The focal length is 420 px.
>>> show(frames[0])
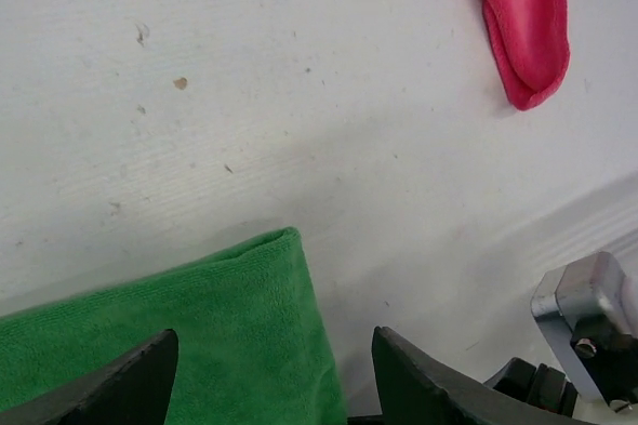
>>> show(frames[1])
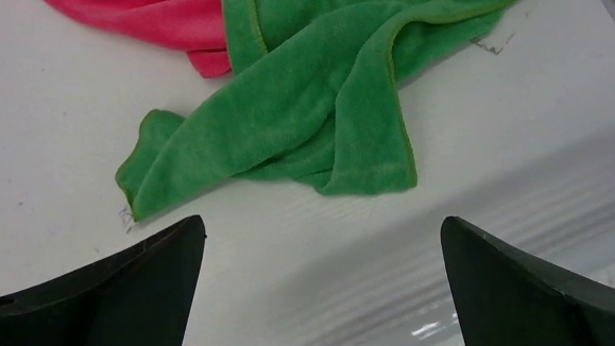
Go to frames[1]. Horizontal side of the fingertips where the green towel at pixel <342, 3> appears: right
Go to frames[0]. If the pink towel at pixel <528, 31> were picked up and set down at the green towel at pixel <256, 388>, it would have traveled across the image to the left.
